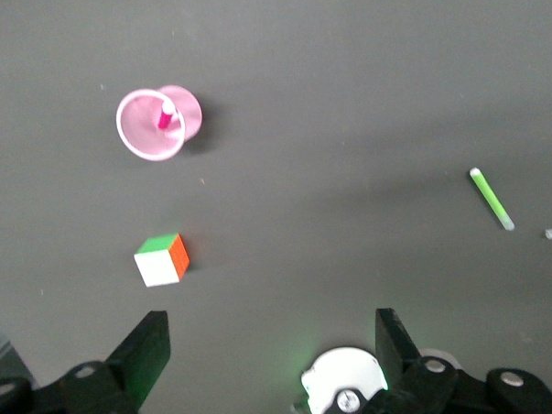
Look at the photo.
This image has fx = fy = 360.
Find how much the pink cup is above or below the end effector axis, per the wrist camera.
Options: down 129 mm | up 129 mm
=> up 129 mm
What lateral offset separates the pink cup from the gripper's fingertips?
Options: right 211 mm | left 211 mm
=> left 211 mm
